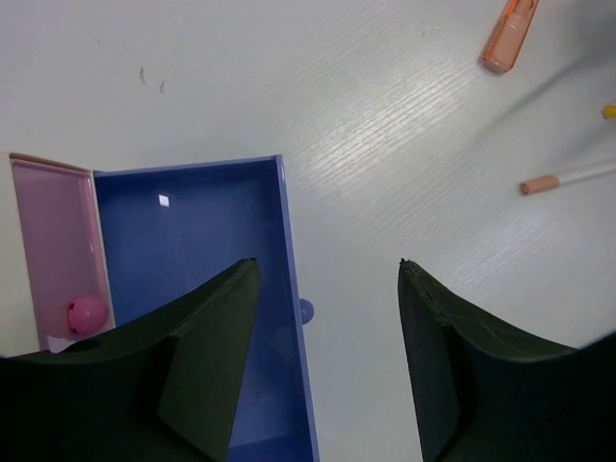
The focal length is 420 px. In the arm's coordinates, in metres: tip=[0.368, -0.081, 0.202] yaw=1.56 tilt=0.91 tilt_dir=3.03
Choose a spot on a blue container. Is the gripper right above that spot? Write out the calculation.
Blue container: pixel (177, 224)
Spot straight below the gripper: (304, 249)
Gap right in the image ≈ -0.099 m
Gap up in the image ≈ 0.022 m
Image right, in the arm's axes = (cos(yaw), sin(yaw)) = (cos(1.56), sin(1.56)) = (0.011, 1.000)
Image up, in the arm's axes = (-sin(yaw), cos(yaw)) = (-1.000, 0.011)
Move = gap right × image right + gap up × image up = -0.099 × (0.011, 1.000) + 0.022 × (-1.000, 0.011) = (-0.023, -0.099) m
Goal = tip + move = (0.368, -0.081) + (-0.023, -0.099) = (0.345, -0.180) m
Length of the move = √((-0.023)² + (-0.099)²) = 0.102 m
Lined up (within 0.02 m)? 0.102 ≥ 0.02, so no
